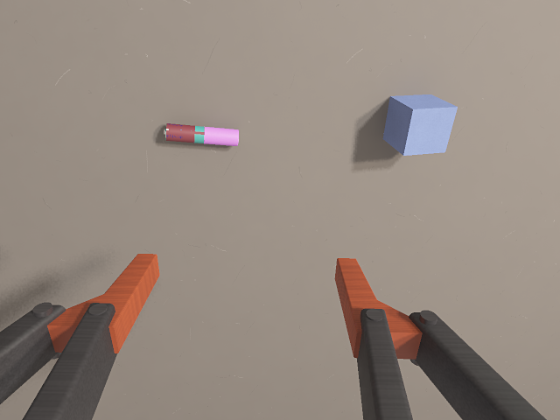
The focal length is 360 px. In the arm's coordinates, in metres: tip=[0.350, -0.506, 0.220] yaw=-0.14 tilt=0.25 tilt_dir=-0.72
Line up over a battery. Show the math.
Battery: at (201, 135)
Spot straight below the gripper: (222, 143)
Error right in the image ≈ -0.012 m
Error up in the image ≈ 0.009 m
Image right, in the arm's axes = (cos(yaw), sin(yaw)) = (cos(-0.14), sin(-0.14)) = (0.990, -0.140)
Image up, in the arm's axes = (-sin(yaw), cos(yaw)) = (0.140, 0.990)
Move = error right × image right + error up × image up = -0.012 × (0.990, -0.140) + 0.009 × (0.140, 0.990) = (-0.011, 0.011) m
New position = tip + move = (0.350, -0.506) + (-0.011, 0.011) = (0.339, -0.495) m
Distance to move = √((-0.011)² + 0.011²) = 0.016 m
Already lined up (within 0.02 m)? 0.016 < 0.02, so yes
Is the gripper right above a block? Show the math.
Block: at (418, 124)
Spot straight below the gripper: (222, 143)
Error right in the image ≈ 0.120 m
Error up in the image ≈ 0.017 m
Image right, in the arm's axes = (cos(yaw), sin(yaw)) = (cos(-0.14), sin(-0.14)) = (0.990, -0.140)
Image up, in the arm's axes = (-sin(yaw), cos(yaw)) = (0.140, 0.990)
Move = error right × image right + error up × image up = 0.120 × (0.990, -0.140) + 0.017 × (0.140, 0.990) = (0.121, 0.000) m
New position = tip + move = (0.350, -0.506) + (0.121, 0.000) = (0.471, -0.506) m
Distance to move = √(0.121² + 0.000²) = 0.121 m
Lined up (within 0.02 m)? 0.121 ≥ 0.02, so no
